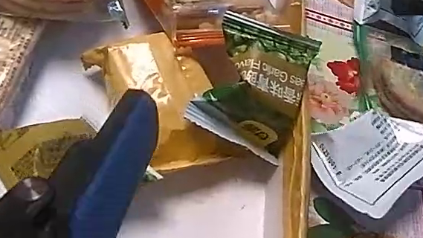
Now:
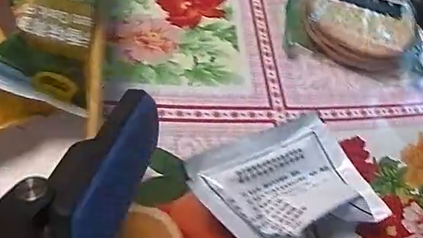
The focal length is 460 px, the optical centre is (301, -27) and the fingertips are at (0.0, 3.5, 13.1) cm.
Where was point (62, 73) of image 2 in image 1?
[268, 124]
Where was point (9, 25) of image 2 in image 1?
[220, 72]
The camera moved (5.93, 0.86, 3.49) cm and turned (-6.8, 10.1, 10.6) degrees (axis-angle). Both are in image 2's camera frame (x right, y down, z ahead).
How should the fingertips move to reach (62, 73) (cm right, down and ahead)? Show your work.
Same point in image 1: (268, 124)
Lens distortion: too large to triangulate
Estimated depth ≈ 17.0 cm
Right of the camera ≈ -9.9 cm
Down from the camera ≈ 4.2 cm
From the fingertips = (right, down, depth) - fingertips = (-9.9, 4.2, 17.0) - (0.0, 3.5, 13.1) = (-9.9, 0.7, 3.9) cm
Between the fingers? no
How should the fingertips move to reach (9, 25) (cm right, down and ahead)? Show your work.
Same point in image 1: (220, 72)
Lens distortion: too large to triangulate
Estimated depth ≈ 17.9 cm
Right of the camera ≈ -13.4 cm
Down from the camera ≈ 2.4 cm
From the fingertips = (right, down, depth) - fingertips = (-13.4, 2.4, 17.9) - (0.0, 3.5, 13.1) = (-13.4, -1.1, 4.8) cm
Between the fingers? no
